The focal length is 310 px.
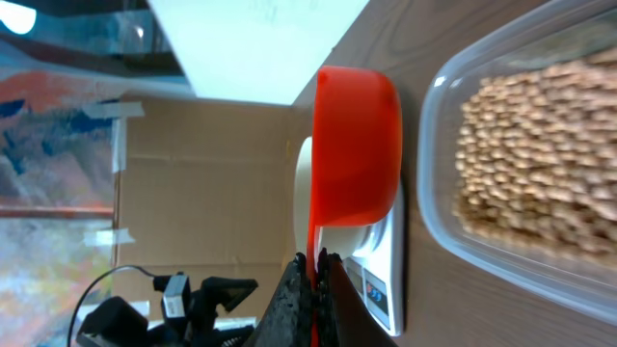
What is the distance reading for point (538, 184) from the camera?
155 mm

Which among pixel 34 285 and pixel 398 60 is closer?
pixel 398 60

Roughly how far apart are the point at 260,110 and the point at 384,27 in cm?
79.8

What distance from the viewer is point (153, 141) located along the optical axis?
3.628 feet

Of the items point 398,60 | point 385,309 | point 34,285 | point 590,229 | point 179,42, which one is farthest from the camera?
point 34,285

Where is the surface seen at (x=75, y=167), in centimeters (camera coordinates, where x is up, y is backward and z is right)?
(1.6, -107.3, -79.6)

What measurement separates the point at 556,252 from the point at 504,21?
181 mm

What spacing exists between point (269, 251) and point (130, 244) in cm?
49.0

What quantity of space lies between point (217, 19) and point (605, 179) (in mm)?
616

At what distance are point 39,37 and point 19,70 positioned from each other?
0.132 m

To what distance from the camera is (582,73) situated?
142 millimetres

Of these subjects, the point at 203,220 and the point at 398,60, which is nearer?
the point at 398,60

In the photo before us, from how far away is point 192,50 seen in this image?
2.437 ft

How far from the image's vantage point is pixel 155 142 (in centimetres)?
110.7

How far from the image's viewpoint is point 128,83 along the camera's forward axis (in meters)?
1.095

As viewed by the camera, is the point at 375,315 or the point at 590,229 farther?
the point at 375,315

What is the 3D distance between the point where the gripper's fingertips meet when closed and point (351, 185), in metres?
0.034

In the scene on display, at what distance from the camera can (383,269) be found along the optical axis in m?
0.363

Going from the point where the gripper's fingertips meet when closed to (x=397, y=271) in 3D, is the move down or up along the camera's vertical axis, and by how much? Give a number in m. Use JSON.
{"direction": "down", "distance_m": 0.077}

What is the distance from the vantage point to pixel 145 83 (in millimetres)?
1104

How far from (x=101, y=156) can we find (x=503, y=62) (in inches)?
48.33

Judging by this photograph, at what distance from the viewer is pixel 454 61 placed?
0.590ft

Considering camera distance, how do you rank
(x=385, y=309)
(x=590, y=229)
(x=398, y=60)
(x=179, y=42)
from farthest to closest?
(x=179, y=42), (x=398, y=60), (x=385, y=309), (x=590, y=229)

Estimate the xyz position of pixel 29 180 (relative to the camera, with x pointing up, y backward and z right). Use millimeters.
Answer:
(-30, -1056, -942)

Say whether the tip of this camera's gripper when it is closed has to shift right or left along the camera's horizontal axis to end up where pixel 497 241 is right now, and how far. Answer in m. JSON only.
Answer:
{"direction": "right", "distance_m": 0.103}

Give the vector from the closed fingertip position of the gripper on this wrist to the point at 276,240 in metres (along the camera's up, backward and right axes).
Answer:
(-0.226, -1.096, -0.112)

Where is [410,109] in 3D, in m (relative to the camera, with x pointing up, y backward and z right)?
(0.072, -0.360, 0.121)
